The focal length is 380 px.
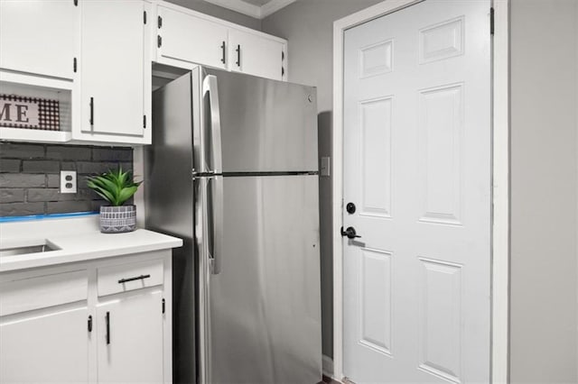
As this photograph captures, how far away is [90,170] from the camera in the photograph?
2.13m

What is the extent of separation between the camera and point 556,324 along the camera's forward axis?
1.48 m

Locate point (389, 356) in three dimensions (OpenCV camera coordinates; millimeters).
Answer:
(543, 889, 2061)

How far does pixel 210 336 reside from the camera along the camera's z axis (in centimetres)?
181

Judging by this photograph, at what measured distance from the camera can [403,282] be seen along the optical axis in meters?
1.99

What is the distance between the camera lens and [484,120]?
165 centimetres

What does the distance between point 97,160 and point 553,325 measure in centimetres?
232

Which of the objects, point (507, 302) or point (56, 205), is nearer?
point (507, 302)

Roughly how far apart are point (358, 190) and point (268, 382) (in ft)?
3.76

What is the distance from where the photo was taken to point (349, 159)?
2234 mm

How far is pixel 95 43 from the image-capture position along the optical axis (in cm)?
184

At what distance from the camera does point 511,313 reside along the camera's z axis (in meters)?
1.59

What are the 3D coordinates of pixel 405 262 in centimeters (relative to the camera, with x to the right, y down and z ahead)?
(60, 37, 197)

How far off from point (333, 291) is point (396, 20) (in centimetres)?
157

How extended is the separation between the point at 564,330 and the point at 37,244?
7.79 feet

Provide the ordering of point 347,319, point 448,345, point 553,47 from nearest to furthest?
point 553,47 → point 448,345 → point 347,319

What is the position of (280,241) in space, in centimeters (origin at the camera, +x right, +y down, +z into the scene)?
(-5, 26, 204)

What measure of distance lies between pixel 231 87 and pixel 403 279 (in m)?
1.31

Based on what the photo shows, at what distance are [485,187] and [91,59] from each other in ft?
6.27

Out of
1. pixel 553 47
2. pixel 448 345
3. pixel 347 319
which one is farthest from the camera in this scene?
pixel 347 319

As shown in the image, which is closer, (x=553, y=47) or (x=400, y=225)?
(x=553, y=47)

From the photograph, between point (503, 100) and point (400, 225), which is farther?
point (400, 225)

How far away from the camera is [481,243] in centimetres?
167
